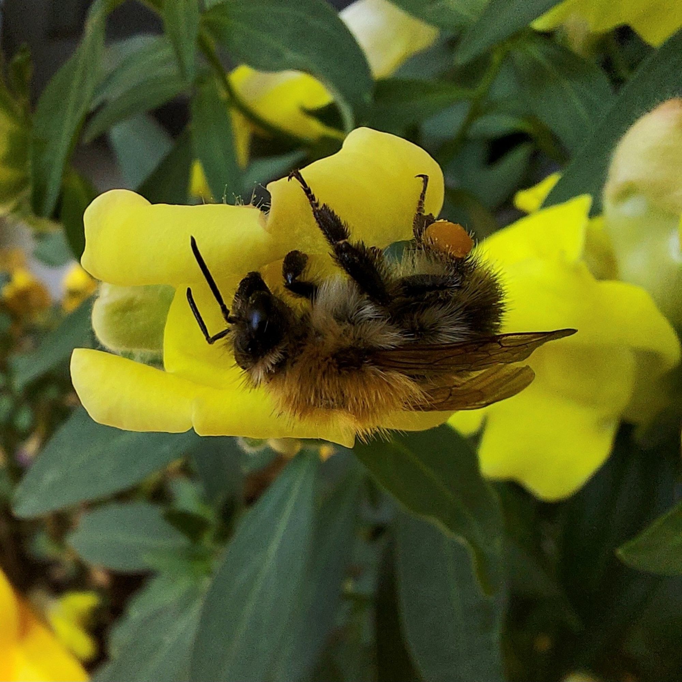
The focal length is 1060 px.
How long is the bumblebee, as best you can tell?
Probably 0.020 meters.

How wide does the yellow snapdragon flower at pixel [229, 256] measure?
Looks like 0.021 meters.

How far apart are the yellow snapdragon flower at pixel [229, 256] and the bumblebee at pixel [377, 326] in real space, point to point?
Roughly 0.010 meters in a straight line.

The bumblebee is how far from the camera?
About 0.057 meters.

